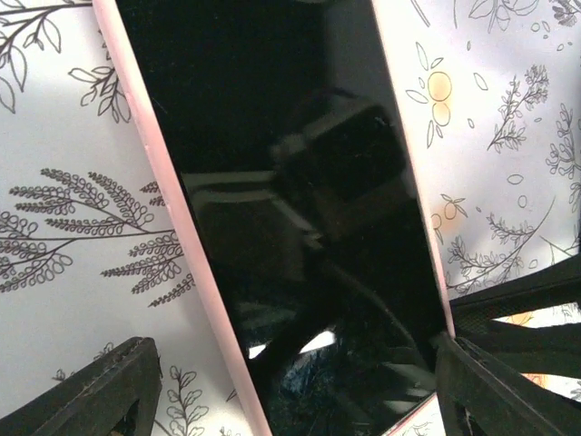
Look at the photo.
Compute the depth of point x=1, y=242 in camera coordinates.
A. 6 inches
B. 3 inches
B
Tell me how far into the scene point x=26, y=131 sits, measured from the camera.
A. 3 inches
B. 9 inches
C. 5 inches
A
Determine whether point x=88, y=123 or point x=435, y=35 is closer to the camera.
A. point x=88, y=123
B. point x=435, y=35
A
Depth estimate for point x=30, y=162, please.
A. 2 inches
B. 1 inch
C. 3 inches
C
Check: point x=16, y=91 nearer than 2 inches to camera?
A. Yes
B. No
B
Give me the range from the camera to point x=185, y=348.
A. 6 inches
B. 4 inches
B
